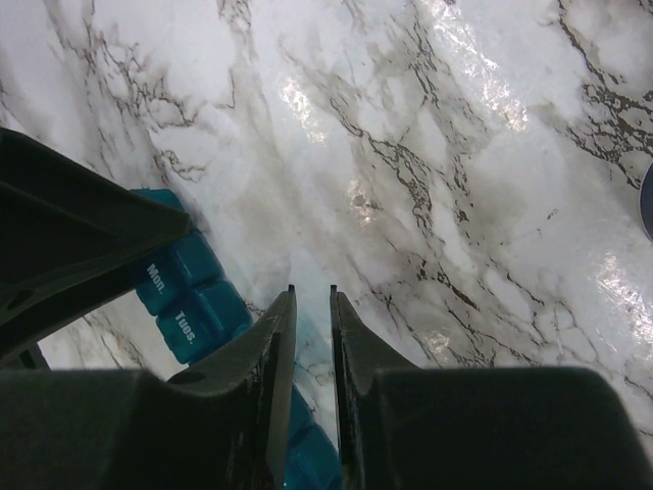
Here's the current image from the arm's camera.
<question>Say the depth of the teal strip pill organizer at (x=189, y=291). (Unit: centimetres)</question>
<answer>19.1</answer>
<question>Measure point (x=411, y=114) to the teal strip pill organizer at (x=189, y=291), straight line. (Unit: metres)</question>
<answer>0.128</answer>
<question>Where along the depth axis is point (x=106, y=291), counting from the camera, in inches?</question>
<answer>7.8</answer>
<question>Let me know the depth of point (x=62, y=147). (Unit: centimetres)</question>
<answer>24.8</answer>
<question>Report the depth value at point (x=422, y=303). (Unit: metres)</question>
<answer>0.168</answer>
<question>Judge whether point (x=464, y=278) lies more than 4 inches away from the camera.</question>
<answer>yes</answer>
